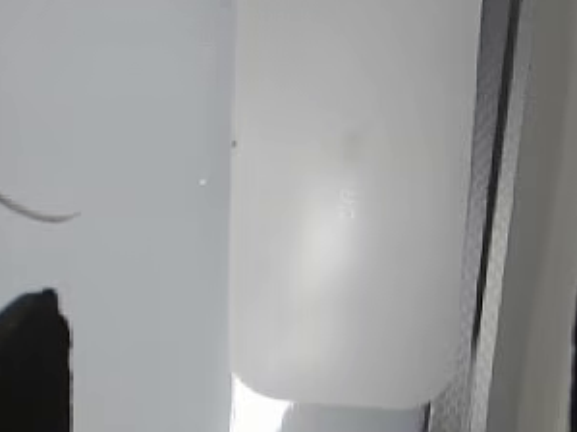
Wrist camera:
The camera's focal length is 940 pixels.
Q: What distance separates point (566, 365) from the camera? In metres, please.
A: 0.294
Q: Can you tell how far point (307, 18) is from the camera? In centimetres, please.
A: 27.4
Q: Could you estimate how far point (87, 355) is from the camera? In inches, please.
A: 12.1
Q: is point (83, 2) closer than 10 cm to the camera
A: No
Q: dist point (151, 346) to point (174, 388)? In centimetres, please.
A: 1.5
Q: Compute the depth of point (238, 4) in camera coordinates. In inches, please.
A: 10.9
